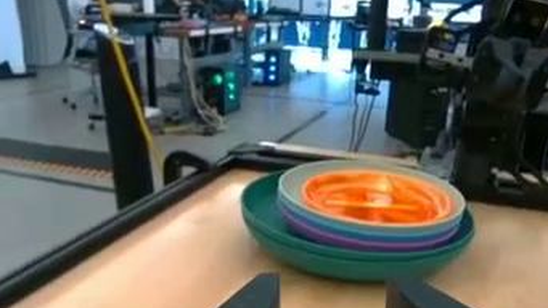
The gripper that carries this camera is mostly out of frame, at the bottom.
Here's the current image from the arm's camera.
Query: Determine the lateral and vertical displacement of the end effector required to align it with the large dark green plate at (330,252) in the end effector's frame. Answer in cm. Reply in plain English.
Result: Aligning the claw with the large dark green plate at (330,252) in the gripper's frame takes 3.0 cm to the right and 14.4 cm down.
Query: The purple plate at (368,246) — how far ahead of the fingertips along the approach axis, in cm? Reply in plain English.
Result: Depth-wise, along the approach, the purple plate at (368,246) lies in front of the fingers by 35.0 cm.
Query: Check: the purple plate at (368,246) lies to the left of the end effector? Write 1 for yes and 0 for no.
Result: 0
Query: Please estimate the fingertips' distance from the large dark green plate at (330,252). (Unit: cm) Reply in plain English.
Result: The separation between the fingertips and the large dark green plate at (330,252) measures 37.2 cm.
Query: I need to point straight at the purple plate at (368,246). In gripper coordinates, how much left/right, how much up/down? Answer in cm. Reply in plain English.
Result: In the gripper's own frame, pointing the fingers straight at the purple plate at (368,246) calls for a shift of 6.6 cm to the right and 14.1 cm down.
